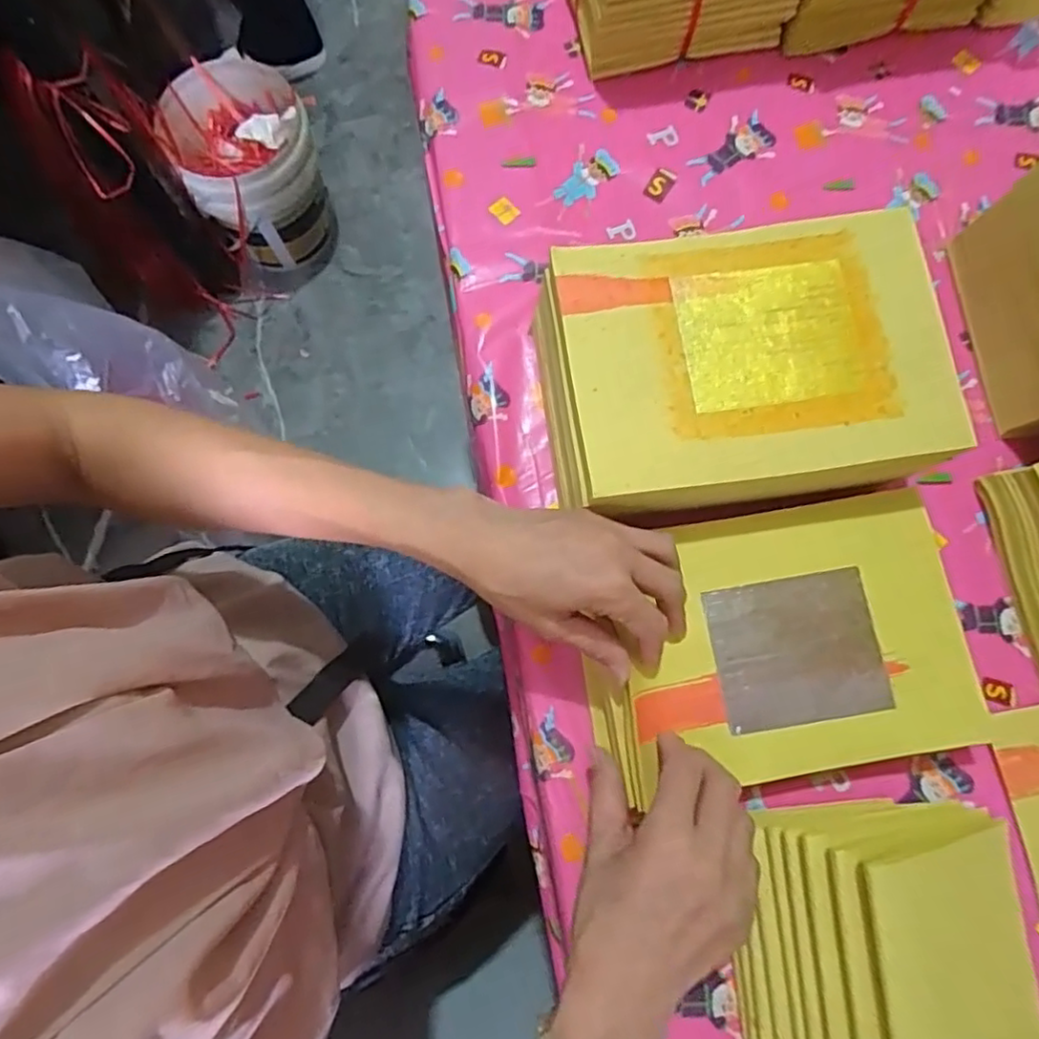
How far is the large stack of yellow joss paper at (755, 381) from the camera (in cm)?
42.9
